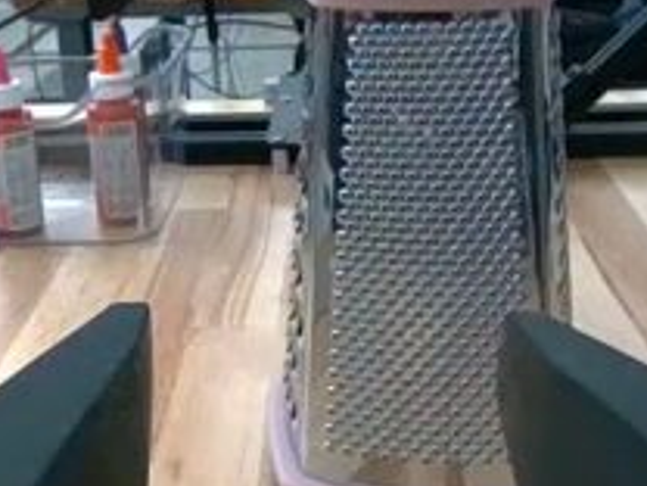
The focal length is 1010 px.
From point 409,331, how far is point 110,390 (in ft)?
0.864

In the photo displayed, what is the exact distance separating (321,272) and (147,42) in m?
0.368

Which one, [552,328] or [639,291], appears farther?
[639,291]

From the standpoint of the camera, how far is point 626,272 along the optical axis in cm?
58.1

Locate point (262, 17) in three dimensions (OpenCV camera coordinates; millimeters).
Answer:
(-116, -420, 1857)

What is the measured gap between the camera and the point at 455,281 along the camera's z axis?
1.098 feet

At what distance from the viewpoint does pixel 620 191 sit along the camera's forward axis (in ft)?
2.298

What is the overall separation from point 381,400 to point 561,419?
0.865 ft

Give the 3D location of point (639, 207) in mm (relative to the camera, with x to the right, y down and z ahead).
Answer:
(204, -24, 674)

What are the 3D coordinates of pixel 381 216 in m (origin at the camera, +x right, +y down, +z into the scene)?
(0.018, -0.009, 0.332)

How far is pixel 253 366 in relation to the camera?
48.9 centimetres

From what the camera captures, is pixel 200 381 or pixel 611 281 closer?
pixel 200 381

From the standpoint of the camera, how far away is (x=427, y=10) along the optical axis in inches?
12.18

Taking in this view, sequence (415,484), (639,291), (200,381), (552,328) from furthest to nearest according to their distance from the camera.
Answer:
(639,291), (200,381), (415,484), (552,328)

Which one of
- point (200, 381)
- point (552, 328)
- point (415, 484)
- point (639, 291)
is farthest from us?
point (639, 291)

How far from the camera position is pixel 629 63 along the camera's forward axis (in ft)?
2.664

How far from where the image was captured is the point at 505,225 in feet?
1.081

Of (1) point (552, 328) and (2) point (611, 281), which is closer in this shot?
(1) point (552, 328)

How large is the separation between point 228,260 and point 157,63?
157 mm

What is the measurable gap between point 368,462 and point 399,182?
103 millimetres

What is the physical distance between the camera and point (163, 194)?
0.685 meters

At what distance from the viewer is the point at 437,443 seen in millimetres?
355

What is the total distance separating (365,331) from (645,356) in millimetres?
200
